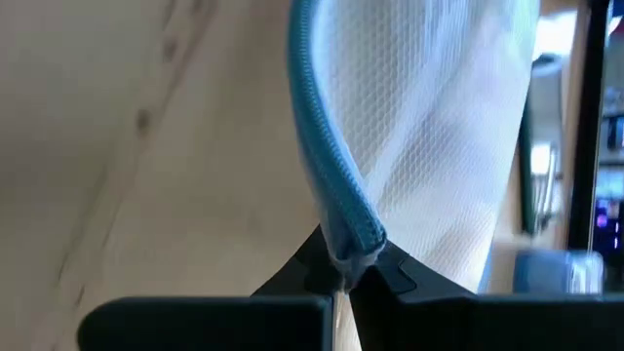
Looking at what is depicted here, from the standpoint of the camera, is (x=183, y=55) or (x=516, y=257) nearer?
(x=183, y=55)

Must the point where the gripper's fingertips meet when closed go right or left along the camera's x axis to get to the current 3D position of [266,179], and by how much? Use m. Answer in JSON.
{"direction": "left", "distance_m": 0.029}

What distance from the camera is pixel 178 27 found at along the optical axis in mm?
110

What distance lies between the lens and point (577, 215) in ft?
1.351

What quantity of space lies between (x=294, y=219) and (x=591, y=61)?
54.9 cm

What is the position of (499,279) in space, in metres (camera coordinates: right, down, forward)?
(0.168, 0.091, 0.279)

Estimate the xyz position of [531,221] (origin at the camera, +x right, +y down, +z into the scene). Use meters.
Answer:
(0.224, 0.046, 0.318)

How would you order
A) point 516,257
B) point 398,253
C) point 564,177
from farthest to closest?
point 564,177 → point 516,257 → point 398,253

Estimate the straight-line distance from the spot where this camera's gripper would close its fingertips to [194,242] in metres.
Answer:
0.053

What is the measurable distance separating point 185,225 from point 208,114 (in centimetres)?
4.1

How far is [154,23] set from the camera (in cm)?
10.5

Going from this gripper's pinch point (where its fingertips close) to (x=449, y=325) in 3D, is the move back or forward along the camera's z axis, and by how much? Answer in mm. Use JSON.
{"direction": "back", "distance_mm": 70}

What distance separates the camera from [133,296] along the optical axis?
102 mm

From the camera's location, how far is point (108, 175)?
97 mm

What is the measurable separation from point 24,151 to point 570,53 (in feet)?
1.780

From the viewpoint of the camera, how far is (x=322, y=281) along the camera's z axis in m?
0.062

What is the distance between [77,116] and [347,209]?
8.4 cm

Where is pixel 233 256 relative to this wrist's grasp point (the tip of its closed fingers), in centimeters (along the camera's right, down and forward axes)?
(-4.1, 1.3, 1.4)

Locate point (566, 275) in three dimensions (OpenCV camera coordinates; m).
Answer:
(0.237, 0.092, 0.290)

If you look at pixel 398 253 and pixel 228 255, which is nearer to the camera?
pixel 398 253

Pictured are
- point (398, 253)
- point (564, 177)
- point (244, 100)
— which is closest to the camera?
point (398, 253)

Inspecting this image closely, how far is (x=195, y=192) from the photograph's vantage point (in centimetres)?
11.4

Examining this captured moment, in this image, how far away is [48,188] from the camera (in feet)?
0.290

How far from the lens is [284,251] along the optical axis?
137 millimetres

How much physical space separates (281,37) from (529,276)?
0.316 metres

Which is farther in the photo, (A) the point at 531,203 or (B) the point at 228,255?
(A) the point at 531,203

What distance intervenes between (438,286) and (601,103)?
54.5cm
